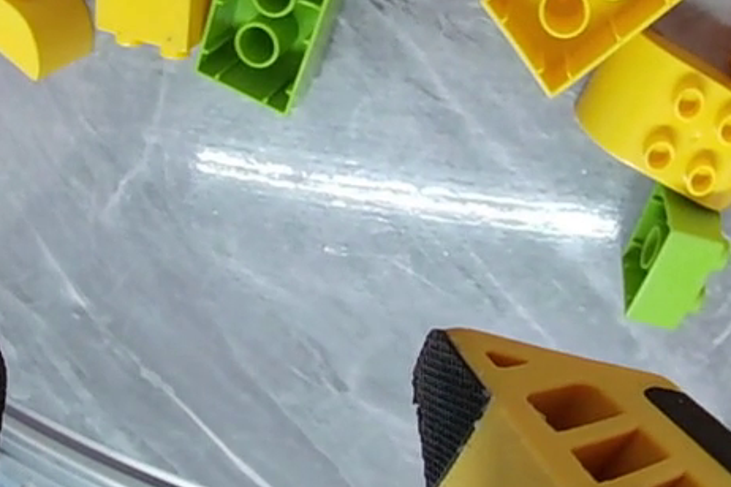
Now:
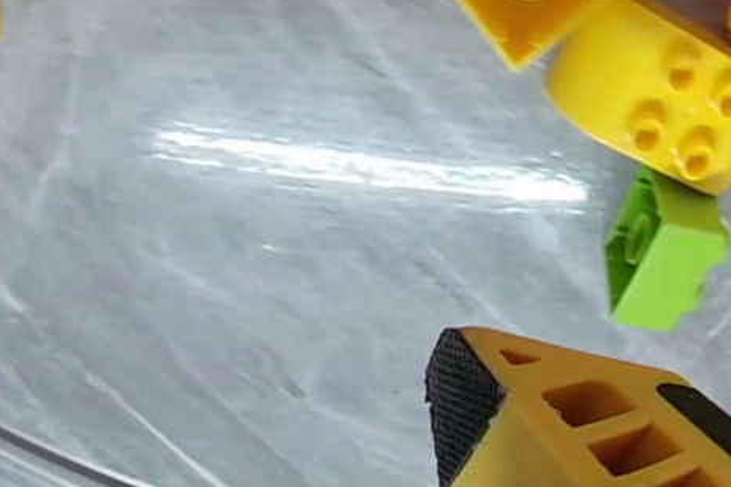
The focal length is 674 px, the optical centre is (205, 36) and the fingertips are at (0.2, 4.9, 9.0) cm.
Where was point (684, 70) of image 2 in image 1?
[691, 100]
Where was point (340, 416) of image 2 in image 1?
[379, 411]
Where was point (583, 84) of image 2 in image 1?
[607, 111]
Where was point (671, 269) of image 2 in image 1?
[677, 273]
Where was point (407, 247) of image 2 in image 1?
[451, 252]
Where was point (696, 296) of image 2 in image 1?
[699, 299]
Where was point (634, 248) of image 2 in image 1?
[647, 256]
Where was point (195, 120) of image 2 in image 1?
[271, 133]
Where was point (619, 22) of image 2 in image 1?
[638, 59]
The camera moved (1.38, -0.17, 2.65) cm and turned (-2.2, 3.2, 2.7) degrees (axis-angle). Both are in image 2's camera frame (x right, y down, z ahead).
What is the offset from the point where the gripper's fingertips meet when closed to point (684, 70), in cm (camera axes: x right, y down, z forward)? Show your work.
Same point in image 1: (691, 100)
Lens distortion: too large to triangulate
Depth ≈ 11.5 cm
Right of the camera ≈ 10.3 cm
Down from the camera ≈ 0.7 cm
Offset = (right, down, depth) − fingertips = (10.3, 0.7, 11.5) − (0.2, 4.9, 9.0) = (10.1, -4.2, 2.5) cm
Between the fingers? no
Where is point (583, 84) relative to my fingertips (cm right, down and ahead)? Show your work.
Same point in image 1: (607, 111)
Lens distortion: too large to triangulate
Depth ≈ 13.1 cm
Right of the camera ≈ 8.4 cm
Down from the camera ≈ 1.1 cm
Offset = (right, down, depth) − fingertips = (8.4, 1.1, 13.1) − (0.2, 4.9, 9.0) = (8.2, -3.8, 4.1) cm
Between the fingers? no
